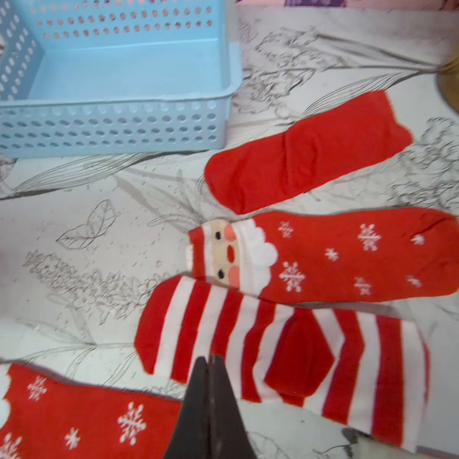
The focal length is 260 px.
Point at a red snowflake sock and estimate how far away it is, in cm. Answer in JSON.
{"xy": [373, 255], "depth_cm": 24.3}
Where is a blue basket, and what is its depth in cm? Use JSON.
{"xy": [116, 75], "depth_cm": 36.2}
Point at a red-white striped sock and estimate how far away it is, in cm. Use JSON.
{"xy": [337, 362], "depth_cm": 20.0}
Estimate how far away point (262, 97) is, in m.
0.337
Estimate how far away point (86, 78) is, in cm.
36.3
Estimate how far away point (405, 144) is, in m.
0.277
